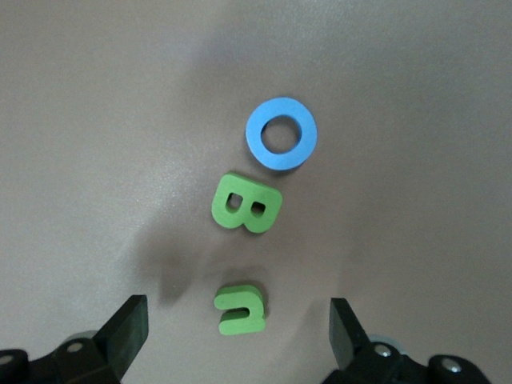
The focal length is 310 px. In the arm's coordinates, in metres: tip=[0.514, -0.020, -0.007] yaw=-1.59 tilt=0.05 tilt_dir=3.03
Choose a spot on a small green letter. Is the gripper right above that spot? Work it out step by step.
Small green letter: at (240, 309)
Going straight down, the gripper lands at: (239, 312)
Offset right in the picture ~ 0.001 m
Offset up in the picture ~ 0.002 m
Picture right, in the arm's axes = (cos(yaw), sin(yaw)) = (cos(-1.59), sin(-1.59)) = (-0.019, -1.000)
Picture up, in the arm's axes = (-sin(yaw), cos(yaw)) = (1.000, -0.019)
Move = offset right * picture right + offset up * picture up = 0.001 * (-0.019, -1.000) + 0.002 * (1.000, -0.019) = (0.002, -0.001) m
Goal = tip + move = (0.514, -0.020) + (0.002, -0.001) = (0.516, -0.021) m
Length of the move = sqrt(0.002**2 + (-0.001)**2) = 0.002 m
Lined up (within 0.02 m)? 0.002 < 0.02, so yes
